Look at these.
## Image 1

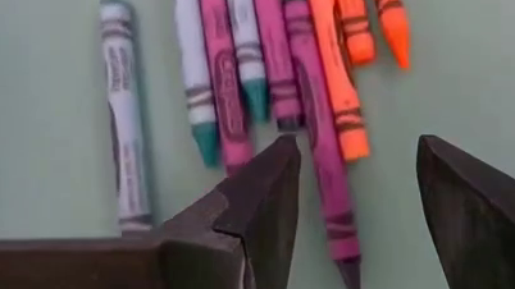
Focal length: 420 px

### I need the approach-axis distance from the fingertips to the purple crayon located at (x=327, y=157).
1.0 cm

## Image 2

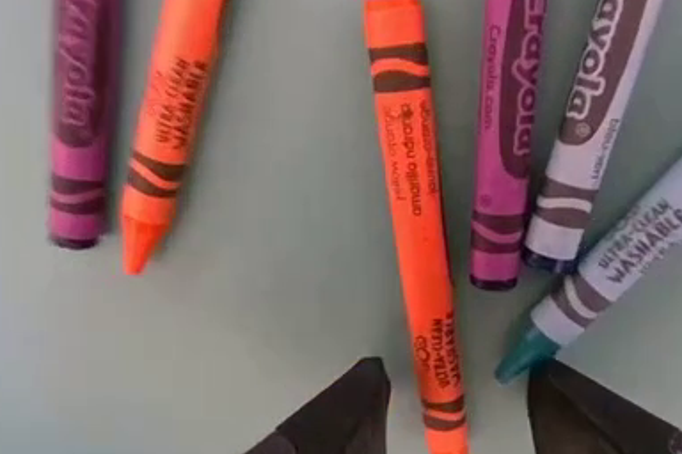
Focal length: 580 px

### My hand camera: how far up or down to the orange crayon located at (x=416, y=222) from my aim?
3.4 cm up

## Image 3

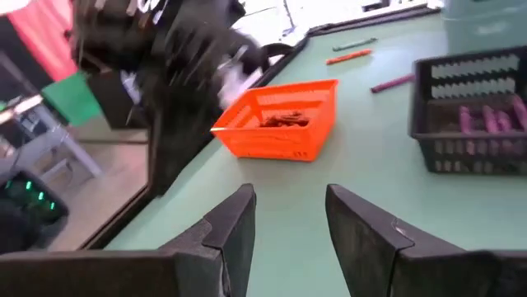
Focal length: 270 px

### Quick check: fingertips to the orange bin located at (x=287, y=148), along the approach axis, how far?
20.1 cm

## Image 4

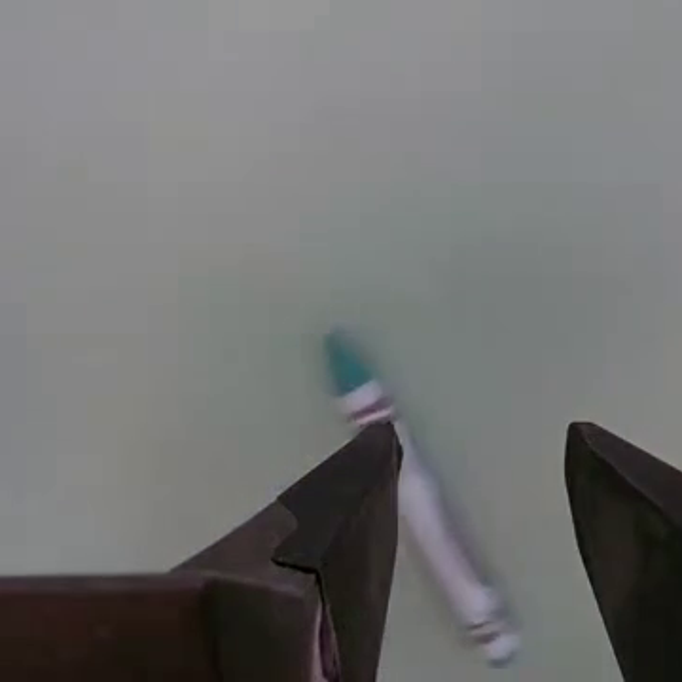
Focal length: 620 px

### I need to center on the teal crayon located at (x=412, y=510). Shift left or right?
Left

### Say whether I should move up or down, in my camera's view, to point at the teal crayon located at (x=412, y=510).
Down

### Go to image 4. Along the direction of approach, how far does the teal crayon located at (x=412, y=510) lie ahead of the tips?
2.9 cm

